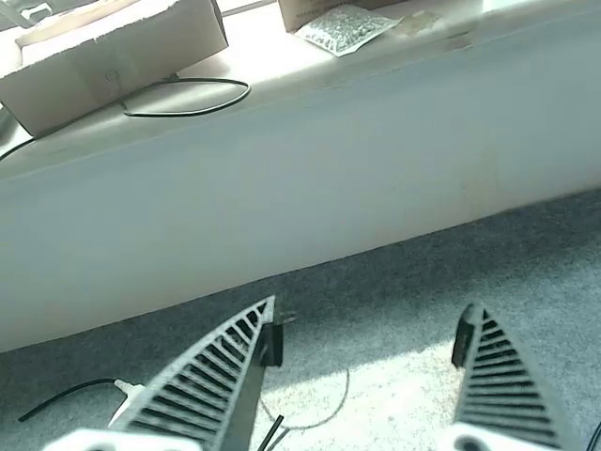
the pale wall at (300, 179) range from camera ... 43.2 centimeters
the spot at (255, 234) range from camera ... 47.3 centimeters
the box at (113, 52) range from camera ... 32.5 centimeters
